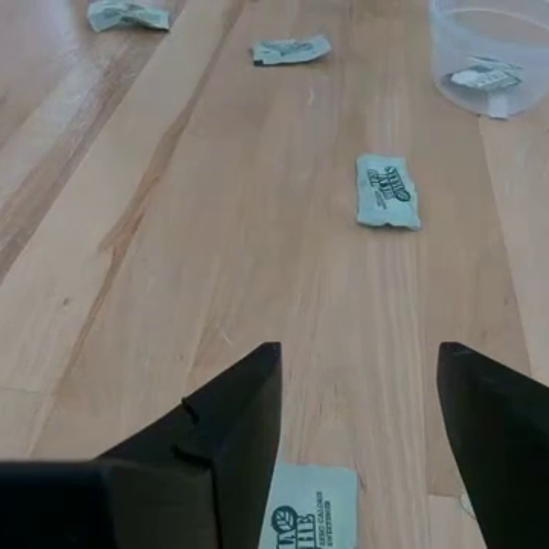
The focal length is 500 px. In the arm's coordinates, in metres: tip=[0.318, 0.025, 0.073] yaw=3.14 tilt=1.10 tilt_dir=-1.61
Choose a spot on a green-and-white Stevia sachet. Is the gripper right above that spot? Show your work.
Green-and-white Stevia sachet: at (385, 182)
Spot straight below the gripper: (321, 500)
Error right in the picture ≈ 0.038 m
Error up in the picture ≈ 0.171 m
Picture right, in the arm's axes = (cos(yaw), sin(yaw)) = (cos(3.14), sin(3.14)) = (-1.000, 0.002)
Picture up, in the arm's axes = (-sin(yaw), cos(yaw)) = (-0.002, -1.000)
Move = error right * picture right + error up * picture up = 0.038 * (-1.000, 0.002) + 0.171 * (-0.002, -1.000) = (-0.038, -0.171) m
Target = tip + move = (0.318, 0.025) + (-0.038, -0.171) = (0.280, -0.146) m
Length of the move = sqrt((-0.038)^2 + (-0.171)^2) = 0.175 m
Lined up (within 0.02 m)? 0.175 >= 0.02, so no
